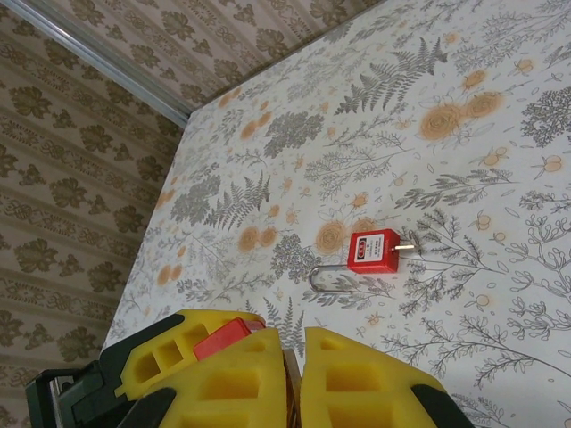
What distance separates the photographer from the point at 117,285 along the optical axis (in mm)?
777

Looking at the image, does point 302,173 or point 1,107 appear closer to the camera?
point 302,173

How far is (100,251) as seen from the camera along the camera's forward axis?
76.2 centimetres

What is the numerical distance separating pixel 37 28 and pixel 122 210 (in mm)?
418

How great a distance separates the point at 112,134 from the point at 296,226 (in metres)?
0.596

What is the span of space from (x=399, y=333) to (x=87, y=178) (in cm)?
73.0

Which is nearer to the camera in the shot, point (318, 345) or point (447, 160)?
point (318, 345)

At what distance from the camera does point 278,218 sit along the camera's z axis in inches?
18.91

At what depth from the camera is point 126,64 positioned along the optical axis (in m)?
0.825

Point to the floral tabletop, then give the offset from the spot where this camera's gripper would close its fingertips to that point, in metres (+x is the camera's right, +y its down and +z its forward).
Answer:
[463, 160], offset (0.169, -0.087, 0.242)

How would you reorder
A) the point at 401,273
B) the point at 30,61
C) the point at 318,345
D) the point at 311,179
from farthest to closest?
the point at 30,61 → the point at 311,179 → the point at 401,273 → the point at 318,345

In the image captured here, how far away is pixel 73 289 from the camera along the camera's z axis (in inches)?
28.06

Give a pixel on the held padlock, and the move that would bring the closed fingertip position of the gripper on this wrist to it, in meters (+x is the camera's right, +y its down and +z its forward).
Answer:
(223,337), offset (-0.024, 0.009, 0.031)

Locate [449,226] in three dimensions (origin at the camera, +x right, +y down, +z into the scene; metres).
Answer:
(0.147, 0.011, 0.317)

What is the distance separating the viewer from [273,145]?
57.0 cm

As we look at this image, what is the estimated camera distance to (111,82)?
0.828 meters

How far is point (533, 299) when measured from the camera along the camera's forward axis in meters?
0.251

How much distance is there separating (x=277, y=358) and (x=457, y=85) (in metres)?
0.397

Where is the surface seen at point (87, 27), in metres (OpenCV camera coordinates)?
(-0.438, -0.408, 0.753)
